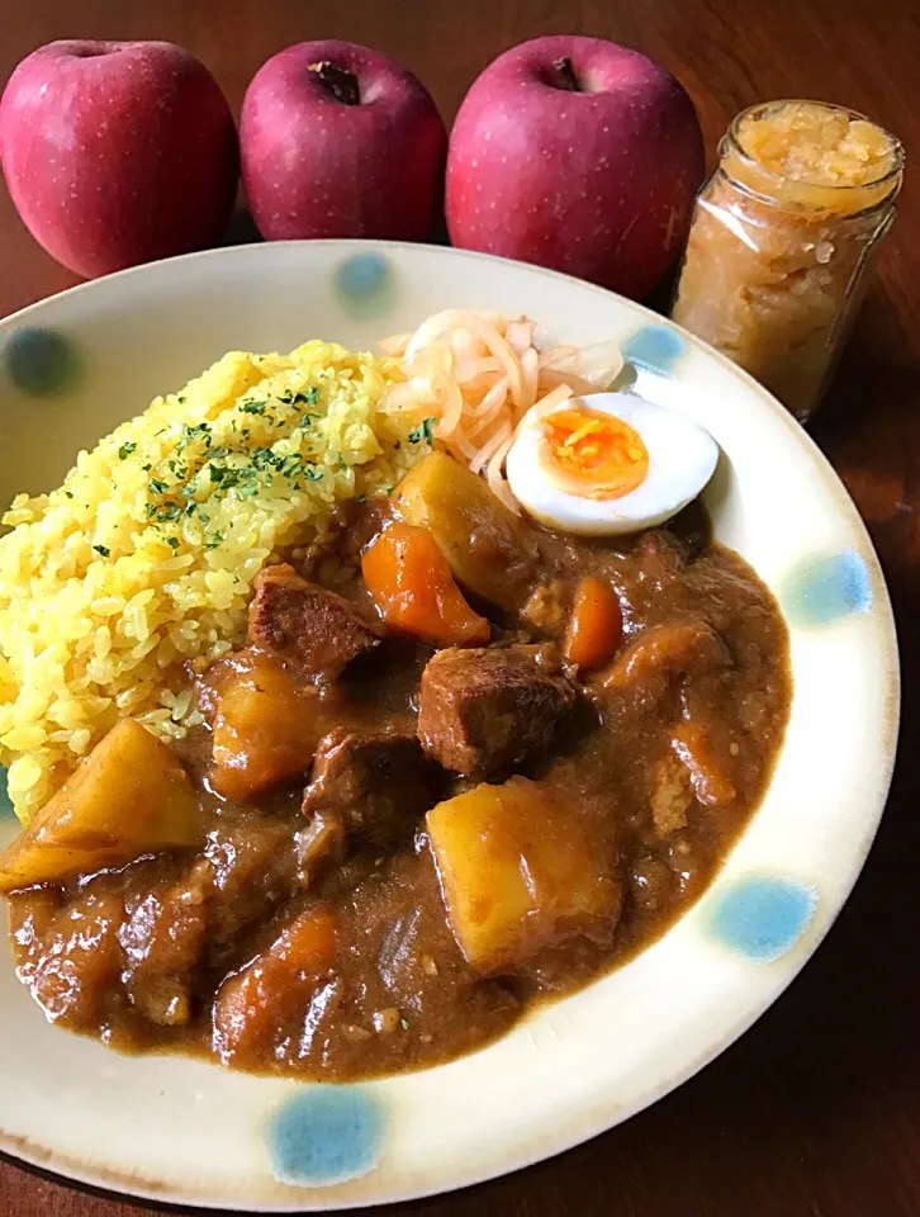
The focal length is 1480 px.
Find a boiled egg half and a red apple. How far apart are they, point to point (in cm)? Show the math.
Boiled egg half: at (607, 464), depth ≈ 42.1 cm
Red apple: at (575, 162), depth ≈ 44.5 cm
Gap in the image plane ≈ 9.3 cm
Depth gap = 44.5 - 42.1 = 2.4 cm
Distance = √(gap in the image plane² + depth gap²) = √(9.3² + 2.4²) = 9.6 cm
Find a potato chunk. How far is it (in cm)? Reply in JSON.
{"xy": [518, 874], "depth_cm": 34.2}
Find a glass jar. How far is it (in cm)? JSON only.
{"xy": [788, 242], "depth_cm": 41.2}
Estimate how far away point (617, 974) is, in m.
0.343
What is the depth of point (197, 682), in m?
0.389
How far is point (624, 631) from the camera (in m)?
0.397
